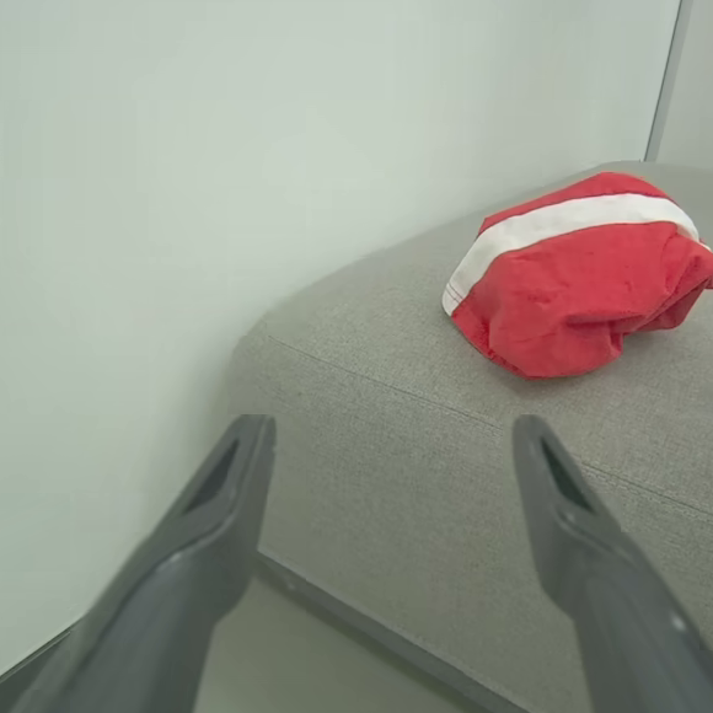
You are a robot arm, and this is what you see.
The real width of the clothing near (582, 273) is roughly 7.0 in.
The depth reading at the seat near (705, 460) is 14.5 in.
